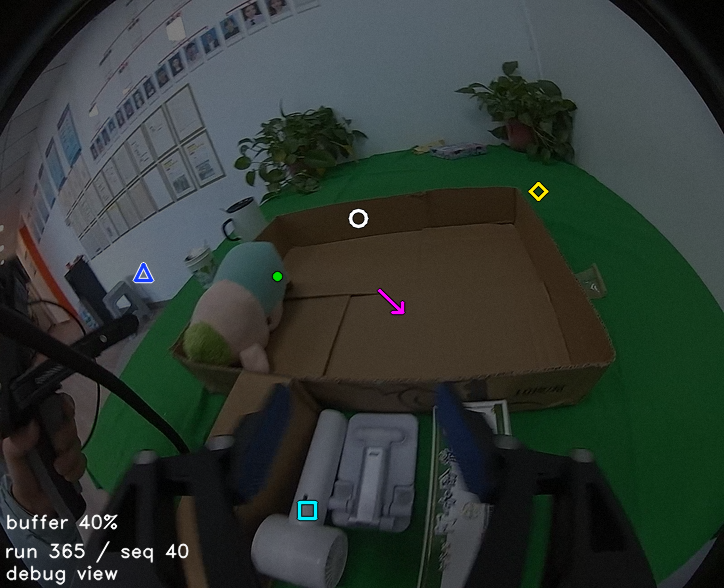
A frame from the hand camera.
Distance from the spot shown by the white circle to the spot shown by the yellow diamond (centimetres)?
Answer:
45.9 centimetres.
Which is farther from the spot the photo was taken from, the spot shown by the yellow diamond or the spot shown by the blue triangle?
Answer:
The spot shown by the blue triangle.
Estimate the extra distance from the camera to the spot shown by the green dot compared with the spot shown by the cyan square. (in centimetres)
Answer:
19.4 centimetres.
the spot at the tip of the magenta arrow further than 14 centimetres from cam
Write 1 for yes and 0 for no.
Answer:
1
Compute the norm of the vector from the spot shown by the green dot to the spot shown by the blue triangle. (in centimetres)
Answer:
256.5 centimetres.
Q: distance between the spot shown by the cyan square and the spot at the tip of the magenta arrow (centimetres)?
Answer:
24.7 centimetres.
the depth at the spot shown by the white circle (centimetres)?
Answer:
49.8 centimetres.
